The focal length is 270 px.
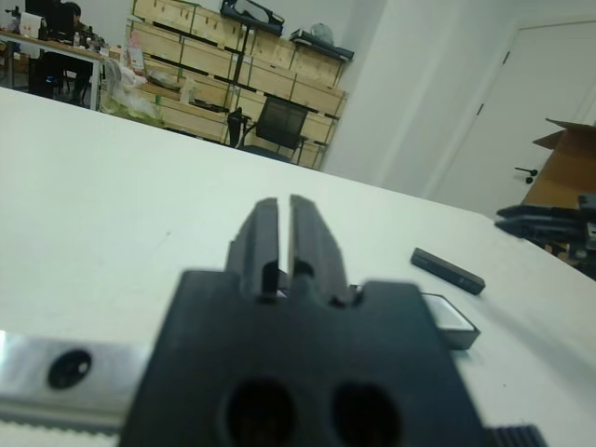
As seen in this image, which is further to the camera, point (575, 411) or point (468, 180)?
point (468, 180)

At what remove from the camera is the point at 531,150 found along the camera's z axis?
2203 mm

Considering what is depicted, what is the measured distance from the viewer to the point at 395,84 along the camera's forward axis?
2.740 m

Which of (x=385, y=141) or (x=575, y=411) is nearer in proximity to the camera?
(x=575, y=411)

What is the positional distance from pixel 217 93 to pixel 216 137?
0.563 meters

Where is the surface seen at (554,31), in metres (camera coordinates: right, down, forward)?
(2.245, -1.597, 2.125)

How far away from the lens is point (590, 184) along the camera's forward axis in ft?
4.940

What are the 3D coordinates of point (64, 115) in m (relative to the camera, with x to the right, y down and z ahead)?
(-0.437, -0.222, 0.548)

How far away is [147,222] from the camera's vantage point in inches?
10.73

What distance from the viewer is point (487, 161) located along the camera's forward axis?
8.452 feet

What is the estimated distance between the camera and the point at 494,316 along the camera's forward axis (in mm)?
308

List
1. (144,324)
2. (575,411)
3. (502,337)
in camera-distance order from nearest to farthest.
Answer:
(144,324) < (575,411) < (502,337)

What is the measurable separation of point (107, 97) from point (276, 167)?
2.176 metres

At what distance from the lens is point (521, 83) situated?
237.8 cm

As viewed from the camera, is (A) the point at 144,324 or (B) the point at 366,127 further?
(B) the point at 366,127

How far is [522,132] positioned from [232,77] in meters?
2.734

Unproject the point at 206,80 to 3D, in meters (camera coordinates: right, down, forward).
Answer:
(-0.787, -1.509, 2.867)

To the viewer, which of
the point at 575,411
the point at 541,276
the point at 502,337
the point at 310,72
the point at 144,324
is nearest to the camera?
the point at 144,324

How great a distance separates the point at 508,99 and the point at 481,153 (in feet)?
1.661

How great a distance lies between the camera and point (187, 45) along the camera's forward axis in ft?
8.955

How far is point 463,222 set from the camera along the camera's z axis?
693 mm

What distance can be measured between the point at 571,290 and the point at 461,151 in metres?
2.926

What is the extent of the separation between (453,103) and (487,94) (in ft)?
0.995
